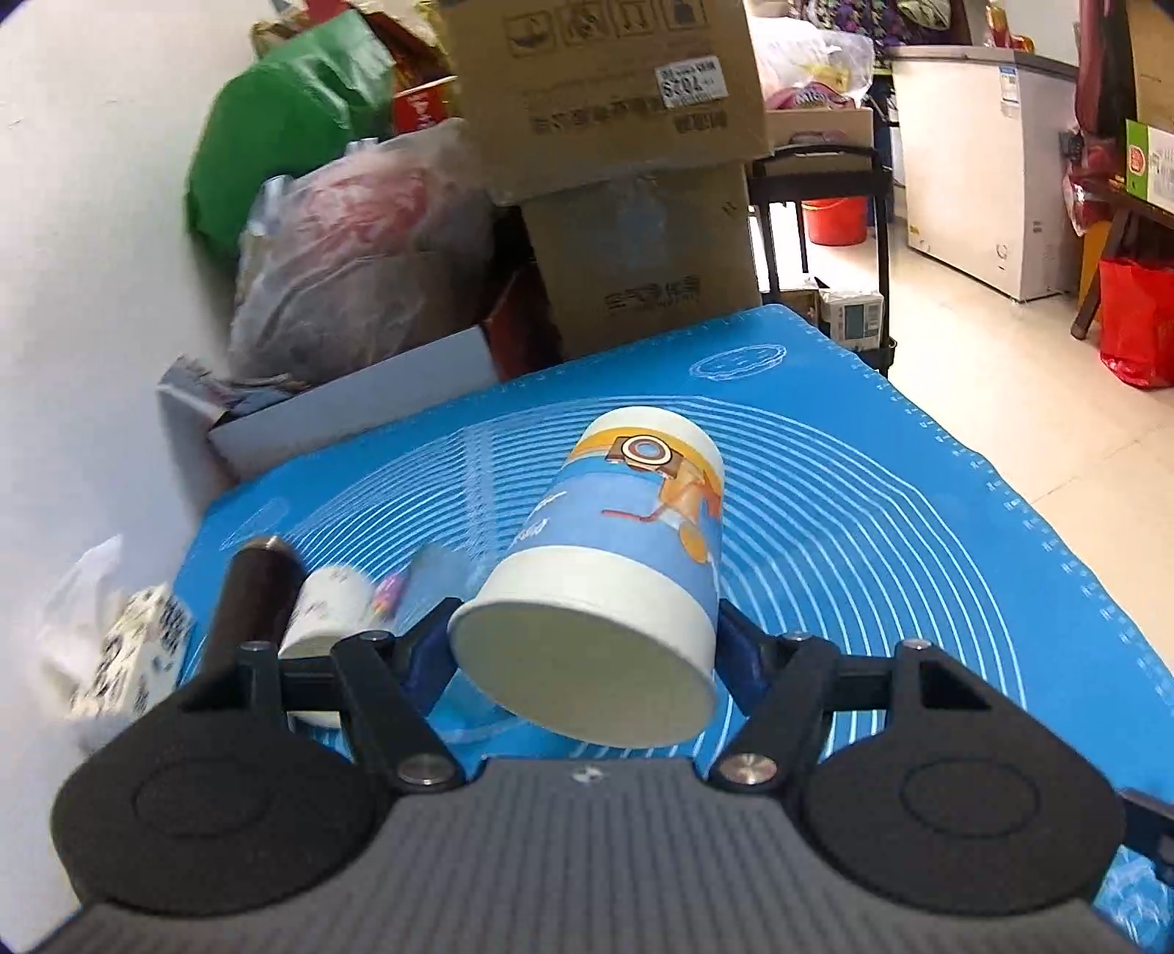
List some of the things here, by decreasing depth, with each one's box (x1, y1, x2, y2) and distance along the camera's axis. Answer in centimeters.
- red bucket: [802, 197, 869, 247]; 186.2 cm
- cardboard box: [778, 288, 822, 330]; 66.4 cm
- cardboard box: [157, 327, 499, 506]; 57.2 cm
- cardboard box: [522, 163, 762, 358]; 55.7 cm
- clear plastic bag: [748, 16, 875, 109]; 52.7 cm
- clear plastic bag: [229, 119, 492, 385]; 52.2 cm
- cardboard box: [766, 108, 873, 174]; 51.5 cm
- green plastic bag: [186, 10, 393, 263]; 47.9 cm
- cardboard box: [442, 0, 769, 204]; 37.8 cm
- black cylindrical bottle: [200, 536, 306, 672]; 30.2 cm

